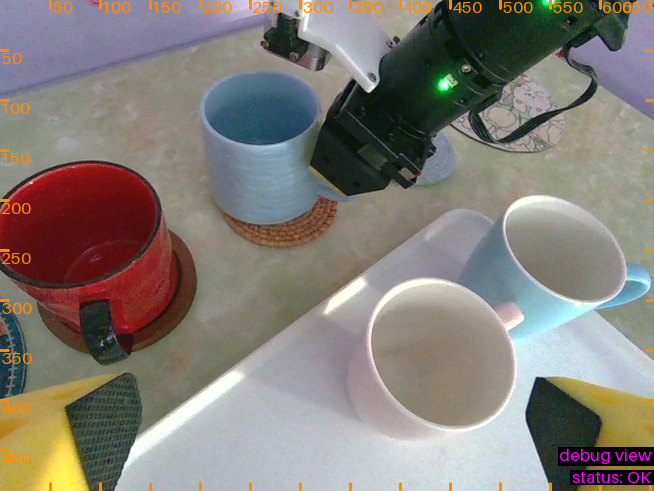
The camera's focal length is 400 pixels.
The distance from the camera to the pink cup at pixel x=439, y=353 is 26.7 cm.
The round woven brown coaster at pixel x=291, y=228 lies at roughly 35.3 cm from the camera.
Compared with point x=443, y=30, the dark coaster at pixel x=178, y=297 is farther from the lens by 9.8 cm.
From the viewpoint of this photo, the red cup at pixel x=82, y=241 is 28.8 cm away.
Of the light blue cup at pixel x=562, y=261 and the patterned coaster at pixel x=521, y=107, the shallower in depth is the light blue cup.
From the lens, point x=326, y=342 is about 30.4 cm away.
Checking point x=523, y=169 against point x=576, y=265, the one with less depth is point x=576, y=265.
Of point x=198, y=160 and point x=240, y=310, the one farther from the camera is point x=198, y=160.
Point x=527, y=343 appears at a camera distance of 33.0 cm.
